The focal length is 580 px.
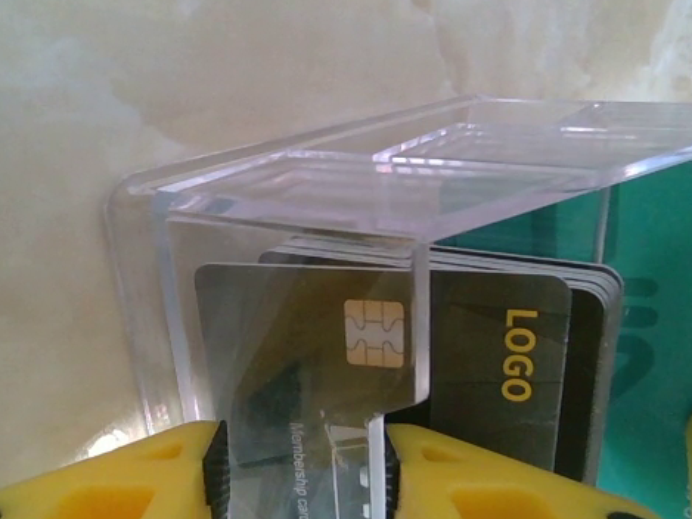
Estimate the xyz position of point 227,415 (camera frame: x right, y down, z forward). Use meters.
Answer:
(-0.020, 0.026, 0.098)

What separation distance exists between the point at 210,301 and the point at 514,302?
46mm

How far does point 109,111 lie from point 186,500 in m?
0.06

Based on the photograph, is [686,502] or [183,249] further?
[686,502]

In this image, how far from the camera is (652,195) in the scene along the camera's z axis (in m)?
0.10

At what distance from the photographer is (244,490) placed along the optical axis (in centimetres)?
10.3

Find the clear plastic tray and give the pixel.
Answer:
(278, 185)

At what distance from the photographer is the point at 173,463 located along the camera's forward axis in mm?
74

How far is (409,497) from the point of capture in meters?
0.07

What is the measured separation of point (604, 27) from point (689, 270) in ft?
0.38

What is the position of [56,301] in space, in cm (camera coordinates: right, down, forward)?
(-4.3, 0.6, 8.4)

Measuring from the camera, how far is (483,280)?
80 mm

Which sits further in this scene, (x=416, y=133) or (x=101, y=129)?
(x=416, y=133)

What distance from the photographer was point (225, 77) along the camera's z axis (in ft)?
0.31

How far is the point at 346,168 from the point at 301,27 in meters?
0.03

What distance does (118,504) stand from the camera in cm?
7.0

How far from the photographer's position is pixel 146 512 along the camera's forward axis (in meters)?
0.06

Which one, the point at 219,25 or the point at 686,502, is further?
the point at 686,502
